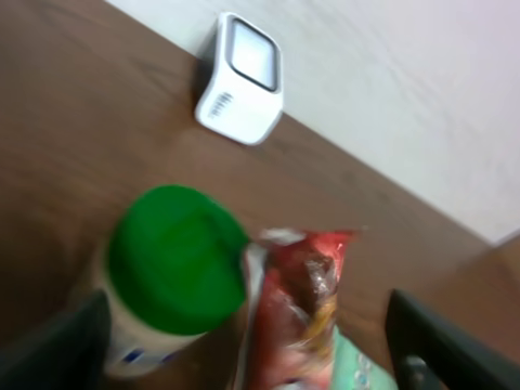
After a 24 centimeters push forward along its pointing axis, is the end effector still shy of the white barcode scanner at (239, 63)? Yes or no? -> yes
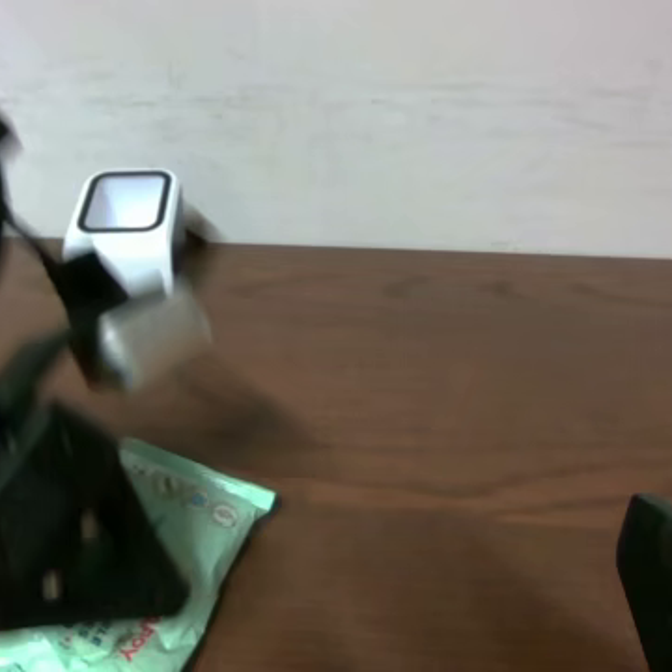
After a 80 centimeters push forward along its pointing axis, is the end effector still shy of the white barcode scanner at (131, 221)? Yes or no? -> no
